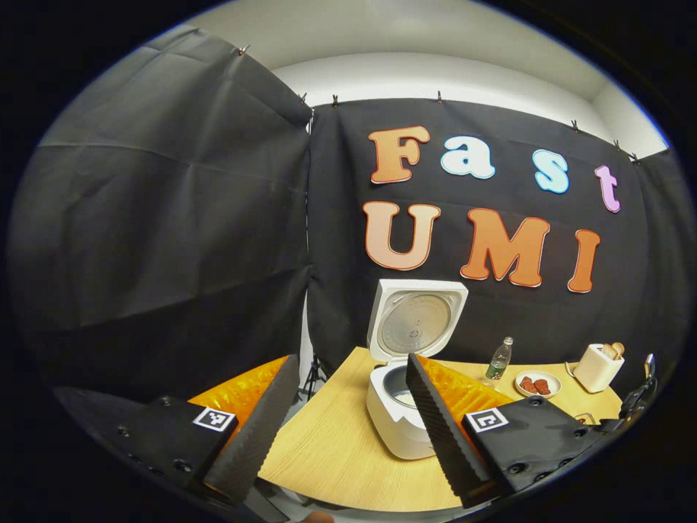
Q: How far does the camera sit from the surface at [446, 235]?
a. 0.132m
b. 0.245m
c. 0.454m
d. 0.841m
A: d
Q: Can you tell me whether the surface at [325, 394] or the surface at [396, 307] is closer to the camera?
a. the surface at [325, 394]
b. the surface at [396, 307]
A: b
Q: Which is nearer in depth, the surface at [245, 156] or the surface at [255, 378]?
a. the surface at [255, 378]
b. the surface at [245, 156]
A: a
